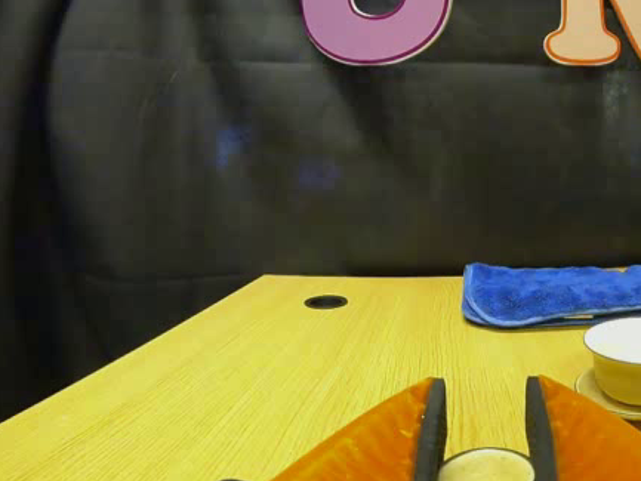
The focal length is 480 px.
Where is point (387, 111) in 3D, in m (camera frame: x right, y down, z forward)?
(0.089, -0.206, 0.644)

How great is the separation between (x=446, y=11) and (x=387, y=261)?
418 mm

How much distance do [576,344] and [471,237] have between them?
30.6 cm

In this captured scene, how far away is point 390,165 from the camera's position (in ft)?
2.203

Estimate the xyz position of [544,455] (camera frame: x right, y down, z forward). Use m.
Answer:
(0.048, 0.062, 0.096)

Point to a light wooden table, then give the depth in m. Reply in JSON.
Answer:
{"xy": [162, 403], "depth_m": 0.339}

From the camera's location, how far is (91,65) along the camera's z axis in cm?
64.5

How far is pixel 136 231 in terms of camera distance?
71.4cm

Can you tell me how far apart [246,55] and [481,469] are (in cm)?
70.9

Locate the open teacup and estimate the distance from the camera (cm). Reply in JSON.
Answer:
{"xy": [640, 358], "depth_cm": 22.8}

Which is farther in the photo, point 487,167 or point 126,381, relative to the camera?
point 487,167

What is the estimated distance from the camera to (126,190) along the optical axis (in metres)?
0.699

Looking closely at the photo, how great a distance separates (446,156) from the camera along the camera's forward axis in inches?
25.14

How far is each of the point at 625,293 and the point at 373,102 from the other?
445mm

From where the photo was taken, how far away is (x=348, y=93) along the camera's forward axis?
2.154ft

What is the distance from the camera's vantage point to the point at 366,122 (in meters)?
0.661

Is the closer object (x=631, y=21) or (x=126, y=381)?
(x=126, y=381)

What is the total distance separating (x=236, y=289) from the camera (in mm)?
767

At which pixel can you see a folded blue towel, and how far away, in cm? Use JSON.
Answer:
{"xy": [564, 290], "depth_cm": 43.0}

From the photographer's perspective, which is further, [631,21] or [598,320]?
[631,21]
